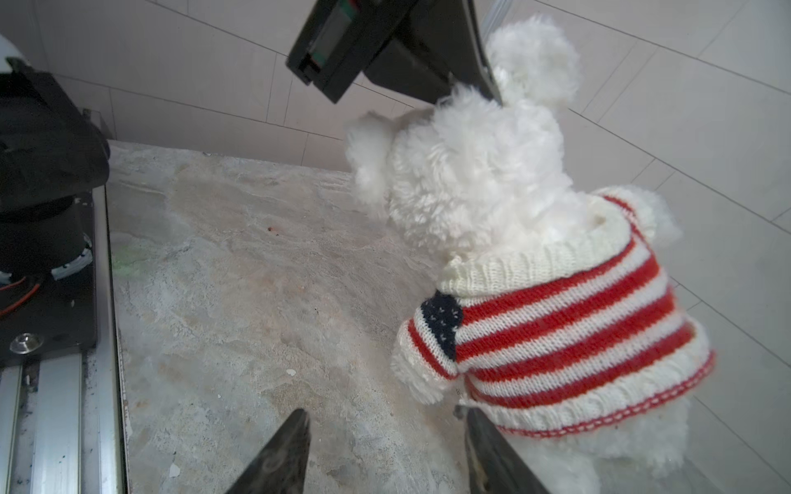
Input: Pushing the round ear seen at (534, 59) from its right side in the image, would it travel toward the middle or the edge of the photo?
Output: The middle
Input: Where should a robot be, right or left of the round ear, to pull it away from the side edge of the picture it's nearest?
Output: Left
